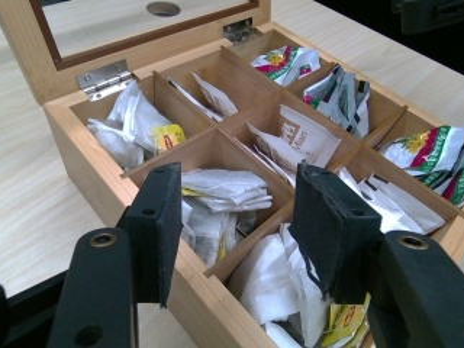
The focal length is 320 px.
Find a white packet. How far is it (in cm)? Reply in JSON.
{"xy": [126, 152], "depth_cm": 19.0}
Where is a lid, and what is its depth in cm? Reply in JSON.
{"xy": [71, 36], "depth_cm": 38.4}
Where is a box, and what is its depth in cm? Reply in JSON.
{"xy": [180, 47], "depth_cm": 25.2}
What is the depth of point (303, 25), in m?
0.473
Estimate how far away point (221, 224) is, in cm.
17.6
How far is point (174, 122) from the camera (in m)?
0.235
